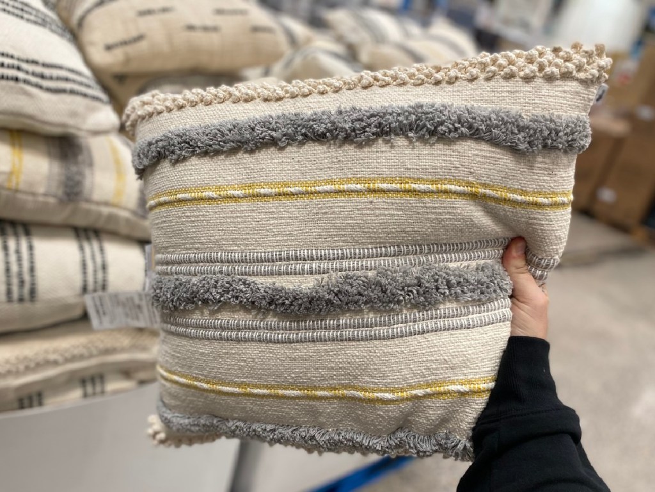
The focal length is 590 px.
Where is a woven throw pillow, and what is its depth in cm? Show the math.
Position in the image: (354, 245)
Edge pixels: (160, 379), (609, 64)
Size in the image = sqrt((609 - 160)^2 + (379 - 64)^2) = 548 px
Physical size: about 54.7 cm
Distance from the camera = focal length * physical size / size in the image = 590 * 54.7 / 548 = 58.9 cm
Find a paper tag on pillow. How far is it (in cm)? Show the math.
Position in the image: (121, 310)
Edge pixels: (86, 307), (158, 313)
Size in the image = sqrt((158 - 86)^2 + (313 - 307)^2) = 72 px
Physical size: about 10.1 cm
Distance from the camera = focal length * physical size / size in the image = 590 * 10.1 / 72 = 82.8 cm
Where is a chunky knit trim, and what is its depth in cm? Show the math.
Position in the image: (398, 76)
Edge pixels: (126, 109), (607, 59)
Size in the image = sqrt((607 - 126)^2 + (109 - 59)^2) = 484 px
Physical size: about 46.9 cm
Distance from the camera = focal length * physical size / size in the image = 590 * 46.9 / 484 = 57.2 cm
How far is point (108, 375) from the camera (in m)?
0.892
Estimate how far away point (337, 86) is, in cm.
59.6
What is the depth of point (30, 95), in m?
0.707
